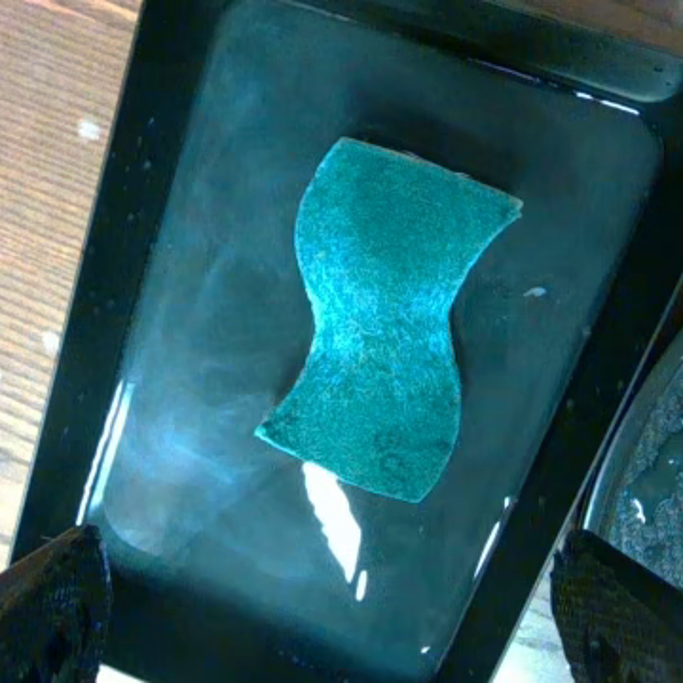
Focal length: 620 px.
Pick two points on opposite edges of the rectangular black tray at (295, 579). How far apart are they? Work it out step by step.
Real size ~ 19.4 cm
Edge pixels: (79, 283), (617, 415)
Apparent size = sqrt((617 - 79)**2 + (415 - 283)**2) = 554 px
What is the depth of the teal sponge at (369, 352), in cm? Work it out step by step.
Real size ~ 11.4 cm
Edge pixels: (336, 473), (423, 161)
Apparent size = sqrt((423 - 336)**2 + (473 - 161)**2) = 324 px
Depth = focal length * real size / apparent size = 620 * 11.4 / 324 = 21.8 cm
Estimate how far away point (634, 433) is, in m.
0.230
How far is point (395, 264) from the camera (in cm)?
20.8
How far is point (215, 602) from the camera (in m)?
0.277
